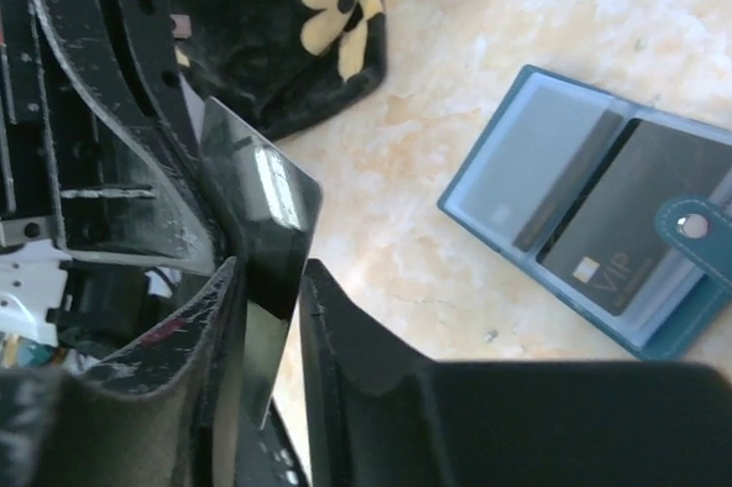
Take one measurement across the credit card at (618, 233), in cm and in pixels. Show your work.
True size: about 8.5 cm
Opposite edges: (579, 291), (688, 134)
Apparent size = sqrt((688 - 579)^2 + (291 - 134)^2) = 191 px
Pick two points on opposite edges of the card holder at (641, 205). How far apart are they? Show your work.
True size: about 10.0 cm
Opposite edges: (566, 304), (685, 118)
Apparent size = sqrt((685 - 566)^2 + (304 - 118)^2) = 221 px
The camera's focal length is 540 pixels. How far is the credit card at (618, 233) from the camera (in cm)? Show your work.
Depth = focal length * true size / apparent size = 540 * 8.5 / 191 = 24.0 cm
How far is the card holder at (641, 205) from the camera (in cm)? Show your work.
Depth = focal length * true size / apparent size = 540 * 10.0 / 221 = 24.4 cm
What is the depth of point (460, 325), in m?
0.312
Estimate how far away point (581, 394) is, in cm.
3.3
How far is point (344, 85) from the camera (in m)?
0.475
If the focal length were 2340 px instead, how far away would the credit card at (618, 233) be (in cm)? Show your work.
Depth = focal length * true size / apparent size = 2340 * 8.5 / 191 = 104.1 cm
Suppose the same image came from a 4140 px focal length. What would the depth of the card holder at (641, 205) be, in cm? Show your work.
Depth = focal length * true size / apparent size = 4140 * 10.0 / 221 = 187.3 cm
